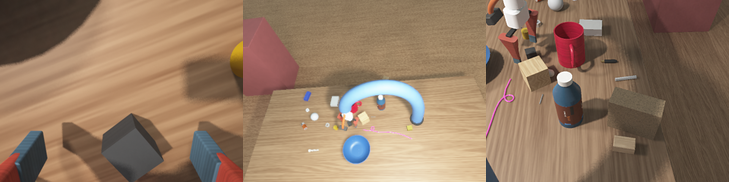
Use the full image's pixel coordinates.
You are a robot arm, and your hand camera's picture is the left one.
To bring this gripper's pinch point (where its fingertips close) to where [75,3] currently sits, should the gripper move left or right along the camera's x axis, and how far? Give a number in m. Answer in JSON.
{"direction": "left", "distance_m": 0.026}

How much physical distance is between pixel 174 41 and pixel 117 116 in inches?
2.52

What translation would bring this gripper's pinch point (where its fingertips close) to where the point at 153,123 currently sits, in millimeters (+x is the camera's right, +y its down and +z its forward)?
(25, -9, 24)

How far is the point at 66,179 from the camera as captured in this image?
0.140 m

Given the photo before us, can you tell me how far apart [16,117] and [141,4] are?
0.372ft

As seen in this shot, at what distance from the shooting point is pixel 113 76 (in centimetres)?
12.0

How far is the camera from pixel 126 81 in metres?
0.122

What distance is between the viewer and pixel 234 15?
11.4cm

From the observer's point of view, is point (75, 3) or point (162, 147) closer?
point (75, 3)

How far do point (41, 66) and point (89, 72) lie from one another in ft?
0.103

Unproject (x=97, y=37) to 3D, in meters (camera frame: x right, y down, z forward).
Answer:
(-0.015, -0.034, 0.113)

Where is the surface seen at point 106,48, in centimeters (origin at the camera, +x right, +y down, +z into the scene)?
(-0.9, -2.8, 11.5)

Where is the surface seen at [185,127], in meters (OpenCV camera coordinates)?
(0.048, 0.028, 0.134)

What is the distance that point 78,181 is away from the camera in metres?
0.141

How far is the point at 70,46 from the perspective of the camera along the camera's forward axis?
0.113 m

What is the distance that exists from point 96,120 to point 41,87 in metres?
0.043

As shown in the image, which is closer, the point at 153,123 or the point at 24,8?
the point at 24,8

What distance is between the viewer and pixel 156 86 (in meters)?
0.124

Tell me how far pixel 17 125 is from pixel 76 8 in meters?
0.090

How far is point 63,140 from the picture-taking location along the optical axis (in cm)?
13.1

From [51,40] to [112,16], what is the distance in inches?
1.63

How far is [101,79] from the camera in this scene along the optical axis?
120 millimetres

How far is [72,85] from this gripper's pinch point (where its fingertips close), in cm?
5.0
